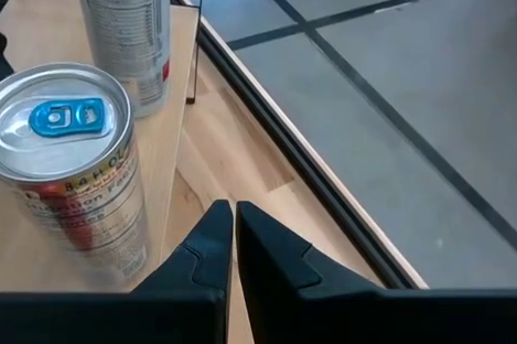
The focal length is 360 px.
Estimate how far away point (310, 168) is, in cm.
44.2
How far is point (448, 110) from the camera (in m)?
1.73
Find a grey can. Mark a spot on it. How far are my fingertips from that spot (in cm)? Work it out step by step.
Where the fingertips would meet: pixel (241, 219), depth ≈ 10.9 cm
Grey can: pixel (52, 127), depth ≈ 11.7 cm
Ahead = object depth − fingertip depth = 11.7 − 10.9 = 0.8 cm
Right of the fingertips ≈ -6.1 cm
Down from the fingertips ≈ -2.8 cm
Distance = √(ahead² + right² + down²) = √(0.8² + (-6.1)² + (-2.8)²) = 6.8 cm
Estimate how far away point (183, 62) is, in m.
0.34
